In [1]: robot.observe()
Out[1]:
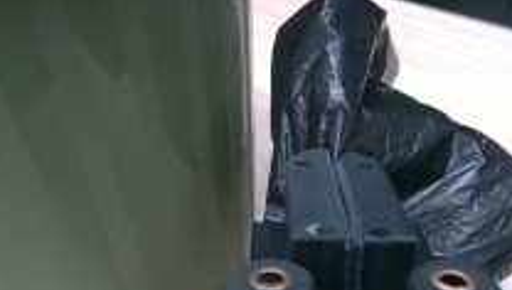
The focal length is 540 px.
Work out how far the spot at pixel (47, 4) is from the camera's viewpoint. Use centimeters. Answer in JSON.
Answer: {"estimate_cm": 11.7}
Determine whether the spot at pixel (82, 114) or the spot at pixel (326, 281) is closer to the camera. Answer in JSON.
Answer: {"estimate": "spot at pixel (326, 281)"}
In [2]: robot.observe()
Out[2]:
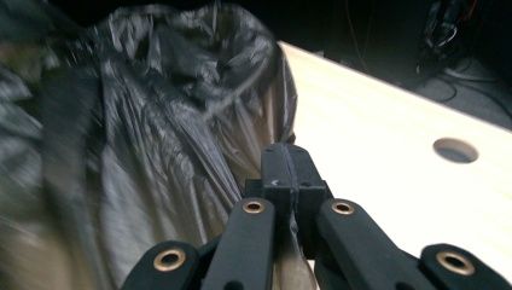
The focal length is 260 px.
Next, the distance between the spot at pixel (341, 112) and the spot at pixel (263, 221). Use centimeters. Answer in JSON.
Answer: {"estimate_cm": 39.6}
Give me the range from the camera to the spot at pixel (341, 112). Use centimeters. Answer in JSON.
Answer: {"estimate_cm": 43.0}
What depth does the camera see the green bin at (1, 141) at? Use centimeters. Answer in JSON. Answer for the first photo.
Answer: {"estimate_cm": 13.2}
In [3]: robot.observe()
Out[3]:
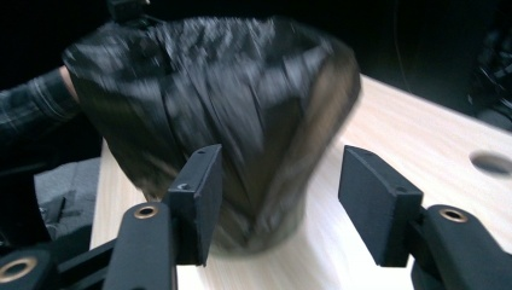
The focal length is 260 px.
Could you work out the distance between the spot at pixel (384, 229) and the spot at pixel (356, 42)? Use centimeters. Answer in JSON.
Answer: {"estimate_cm": 170.6}
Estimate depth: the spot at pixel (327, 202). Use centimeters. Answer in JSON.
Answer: {"estimate_cm": 33.4}
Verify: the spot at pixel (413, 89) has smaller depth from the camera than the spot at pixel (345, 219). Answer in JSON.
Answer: {"estimate": false}
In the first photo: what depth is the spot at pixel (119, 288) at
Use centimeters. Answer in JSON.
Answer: {"estimate_cm": 17.7}
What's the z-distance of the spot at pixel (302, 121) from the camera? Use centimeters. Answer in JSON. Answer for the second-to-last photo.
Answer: {"estimate_cm": 42.6}
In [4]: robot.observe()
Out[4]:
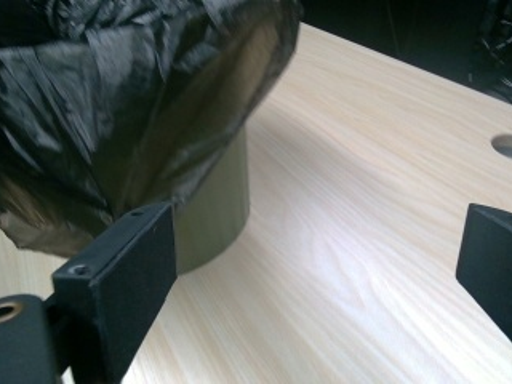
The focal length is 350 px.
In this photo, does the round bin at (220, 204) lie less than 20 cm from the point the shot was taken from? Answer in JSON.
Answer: {"estimate": false}
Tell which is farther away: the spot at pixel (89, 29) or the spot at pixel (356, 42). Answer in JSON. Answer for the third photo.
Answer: {"estimate": "spot at pixel (356, 42)"}
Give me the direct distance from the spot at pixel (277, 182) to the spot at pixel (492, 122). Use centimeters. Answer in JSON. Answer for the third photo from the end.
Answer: {"estimate_cm": 173.4}
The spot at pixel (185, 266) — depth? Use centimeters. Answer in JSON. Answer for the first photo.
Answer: {"estimate_cm": 19.0}
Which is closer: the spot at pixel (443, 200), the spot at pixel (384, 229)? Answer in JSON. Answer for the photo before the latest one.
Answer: {"estimate": "spot at pixel (384, 229)"}
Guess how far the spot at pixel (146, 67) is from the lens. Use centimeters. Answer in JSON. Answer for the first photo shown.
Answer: {"estimate_cm": 13.8}
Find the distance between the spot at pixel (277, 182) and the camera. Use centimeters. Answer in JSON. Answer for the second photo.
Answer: {"estimate_cm": 8.2}
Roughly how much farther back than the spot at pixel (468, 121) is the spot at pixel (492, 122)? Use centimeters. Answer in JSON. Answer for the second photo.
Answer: {"estimate_cm": 94.9}
